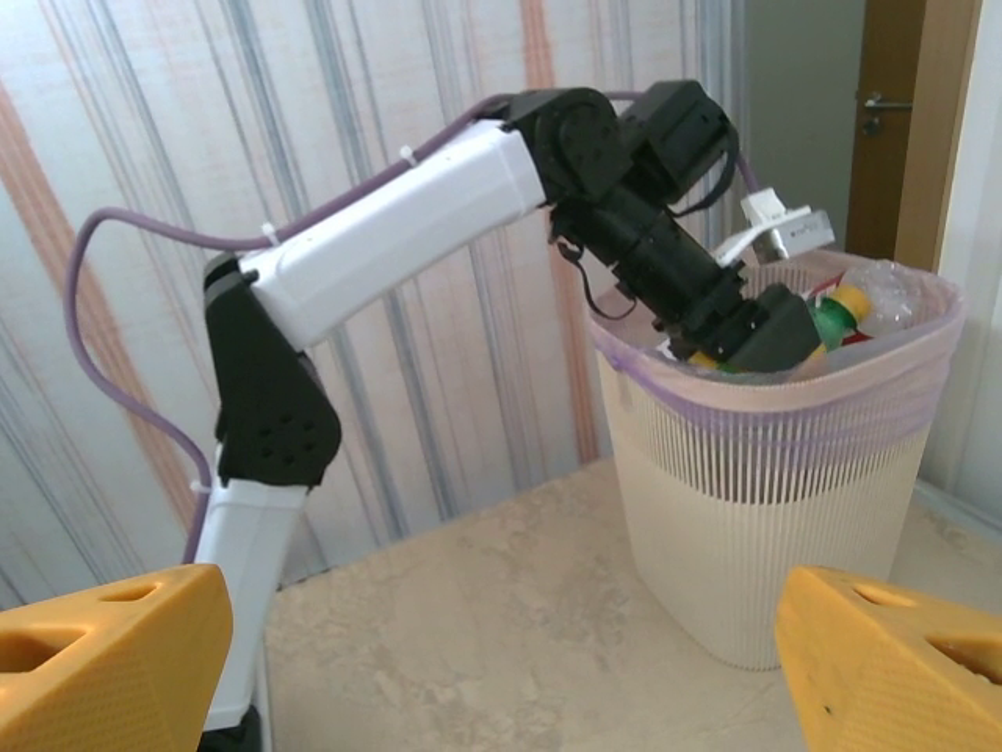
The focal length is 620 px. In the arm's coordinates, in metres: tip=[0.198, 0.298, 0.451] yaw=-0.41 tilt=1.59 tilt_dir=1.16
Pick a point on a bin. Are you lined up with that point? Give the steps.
Bin: at (756, 477)
Going straight down, the gripper lands: below the image
Gap right in the image: about 0.147 m
Gap up in the image: about 0.292 m
Image right, in the arm's axes = (cos(yaw), sin(yaw)) = (cos(-0.41), sin(-0.41)) = (0.917, -0.399)
Image up, in the arm's axes = (-sin(yaw), cos(yaw)) = (0.399, 0.917)
Move = gap right * image right + gap up * image up = 0.147 * (0.917, -0.399) + 0.292 * (0.399, 0.917) = (0.251, 0.209) m
Goal = tip + move = (0.198, 0.298) + (0.251, 0.209) = (0.449, 0.507) m
Length of the move = sqrt(0.251^2 + 0.209^2) = 0.327 m
Lined up (within 0.02 m)? 0.327 >= 0.02, so no
